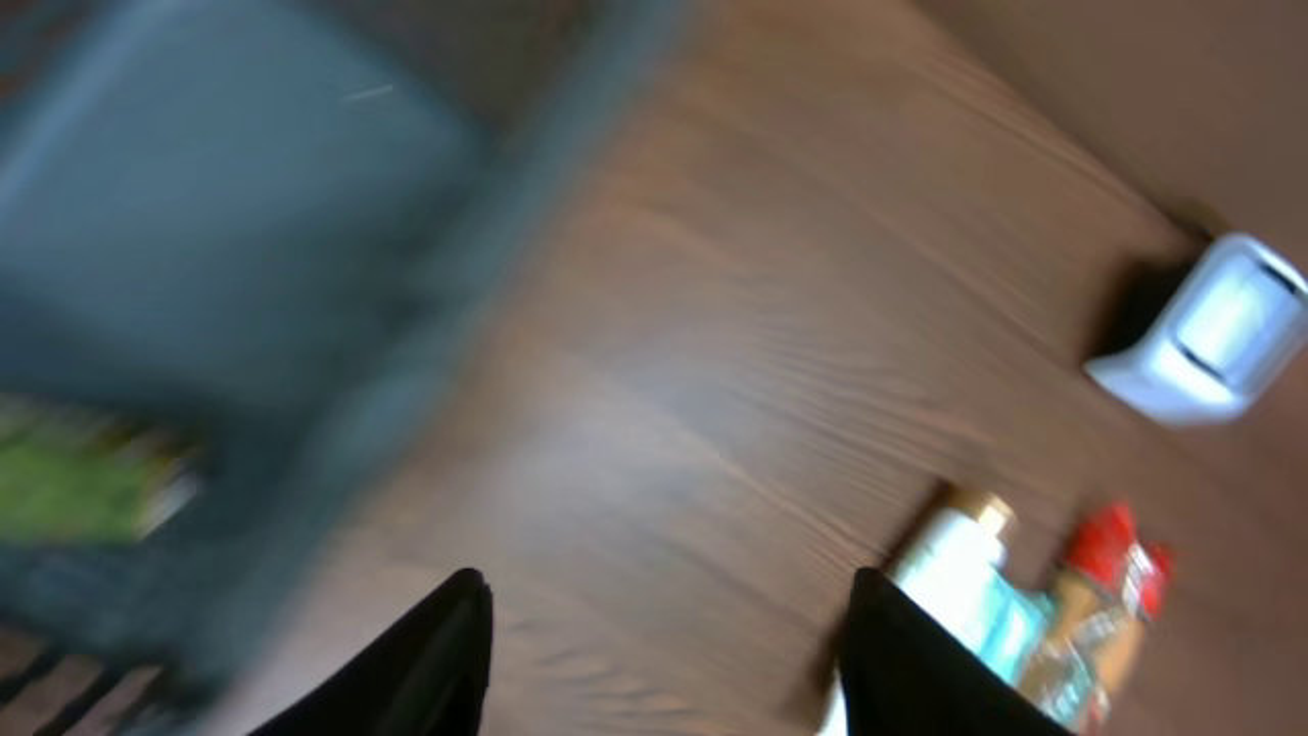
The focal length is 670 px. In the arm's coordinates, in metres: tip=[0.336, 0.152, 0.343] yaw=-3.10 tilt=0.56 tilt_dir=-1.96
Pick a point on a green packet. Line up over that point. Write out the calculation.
Green packet: at (97, 469)
Spot straight below the gripper: (516, 446)
Gap right in the image ≈ -0.198 m
Gap up in the image ≈ -0.005 m
Image right, in the arm's axes = (cos(yaw), sin(yaw)) = (cos(-3.10), sin(-3.10)) = (-0.999, -0.042)
Image up, in the arm's axes = (-sin(yaw), cos(yaw)) = (0.042, -0.999)
Move = gap right · image right + gap up · image up = -0.198 · (-0.999, -0.042) + (-0.005) · (0.042, -0.999) = (0.198, 0.013) m
New position = tip + move = (0.336, 0.152) + (0.198, 0.013) = (0.534, 0.165) m
Length of the move = √(0.198² + 0.013²) = 0.198 m
Lined up before moving (within 0.02 m)? 0.198 ≥ 0.02, so no
